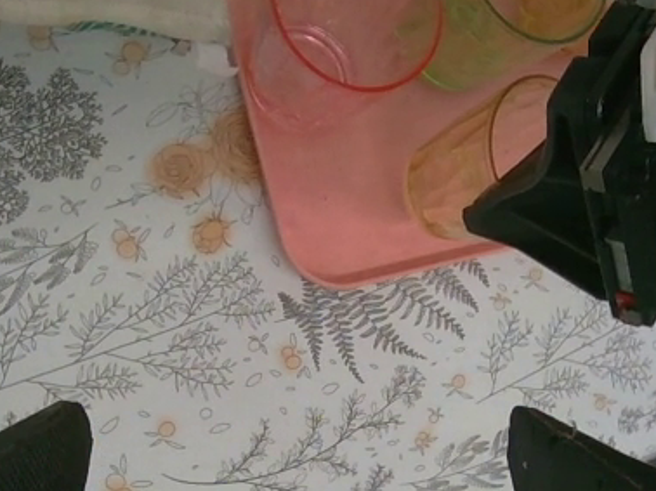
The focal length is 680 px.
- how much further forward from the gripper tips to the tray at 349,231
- Roughly 21.8 cm.
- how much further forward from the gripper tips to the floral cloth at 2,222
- Roughly 17.9 cm.
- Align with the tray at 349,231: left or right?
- Right.
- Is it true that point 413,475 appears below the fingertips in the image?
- Yes.
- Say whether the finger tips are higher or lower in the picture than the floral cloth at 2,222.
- The finger tips are lower in the picture.
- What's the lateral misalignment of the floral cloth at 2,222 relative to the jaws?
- About 14.9 cm to the left.
